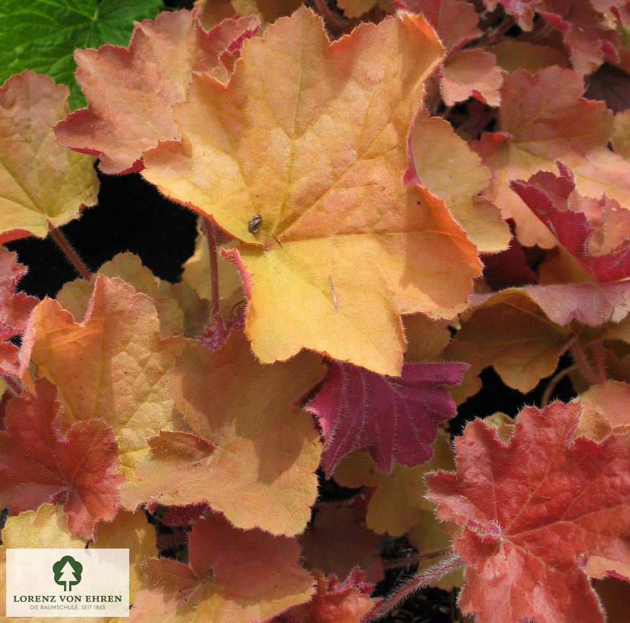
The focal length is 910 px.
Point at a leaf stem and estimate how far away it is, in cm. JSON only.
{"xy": [212, 264], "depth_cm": 31.4}
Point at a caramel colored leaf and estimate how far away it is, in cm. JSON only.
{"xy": [321, 186], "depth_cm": 26.4}
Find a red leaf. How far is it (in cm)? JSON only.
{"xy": [385, 411], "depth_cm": 27.7}
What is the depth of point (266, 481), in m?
0.26
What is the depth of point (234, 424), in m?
0.27
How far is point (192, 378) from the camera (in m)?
0.27
